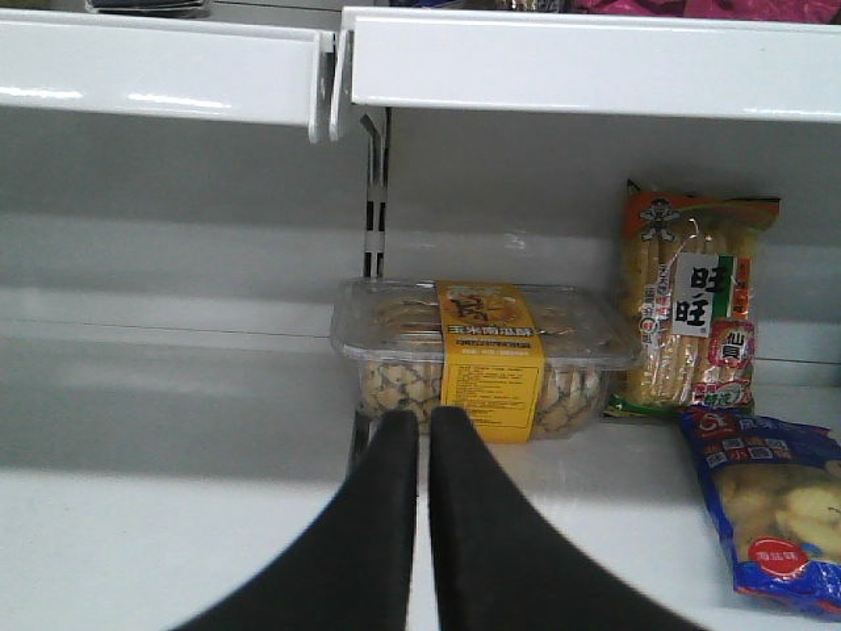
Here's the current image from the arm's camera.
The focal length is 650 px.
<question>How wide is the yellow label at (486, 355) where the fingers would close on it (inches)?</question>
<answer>2.8 inches</answer>
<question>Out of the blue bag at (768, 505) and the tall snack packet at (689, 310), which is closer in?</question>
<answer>the blue bag</answer>
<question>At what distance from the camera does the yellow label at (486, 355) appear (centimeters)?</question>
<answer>47.0 centimeters</answer>
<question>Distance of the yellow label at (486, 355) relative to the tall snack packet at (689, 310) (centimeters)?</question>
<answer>20.0 centimeters</answer>
